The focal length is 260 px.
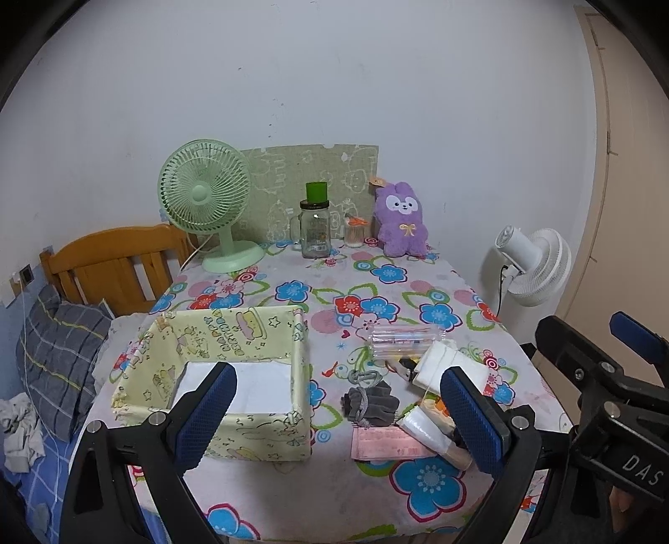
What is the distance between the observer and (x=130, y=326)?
521 mm

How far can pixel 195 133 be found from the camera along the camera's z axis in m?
0.551

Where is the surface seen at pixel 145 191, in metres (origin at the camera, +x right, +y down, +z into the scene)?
(-0.609, -0.323, 0.604)

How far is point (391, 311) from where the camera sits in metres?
0.456

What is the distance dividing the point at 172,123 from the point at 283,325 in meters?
0.711

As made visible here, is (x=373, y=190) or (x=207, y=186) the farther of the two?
(x=373, y=190)

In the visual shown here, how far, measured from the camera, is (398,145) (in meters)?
0.638

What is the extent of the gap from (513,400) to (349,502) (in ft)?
0.831

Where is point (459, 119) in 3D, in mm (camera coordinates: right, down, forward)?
(375, -528, 591)

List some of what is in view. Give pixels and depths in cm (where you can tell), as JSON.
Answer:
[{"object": "green lid", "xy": [316, 192], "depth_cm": 57.0}, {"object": "yellow fabric box", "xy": [262, 388], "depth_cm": 30.2}, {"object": "flowered table", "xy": [293, 498], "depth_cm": 19.1}, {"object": "clear tube case", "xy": [406, 341]}, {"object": "purple plush rabbit", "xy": [399, 220], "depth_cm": 63.3}, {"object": "grey drawstring pouch", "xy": [370, 402], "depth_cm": 26.0}]

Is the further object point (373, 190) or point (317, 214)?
point (373, 190)

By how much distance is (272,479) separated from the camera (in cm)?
20.8

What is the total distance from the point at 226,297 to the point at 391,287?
34.1 cm

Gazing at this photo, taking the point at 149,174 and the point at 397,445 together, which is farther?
the point at 149,174

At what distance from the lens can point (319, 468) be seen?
0.731ft

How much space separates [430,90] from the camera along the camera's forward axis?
0.542 meters

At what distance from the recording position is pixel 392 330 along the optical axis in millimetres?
328

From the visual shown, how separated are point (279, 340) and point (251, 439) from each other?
0.143 metres
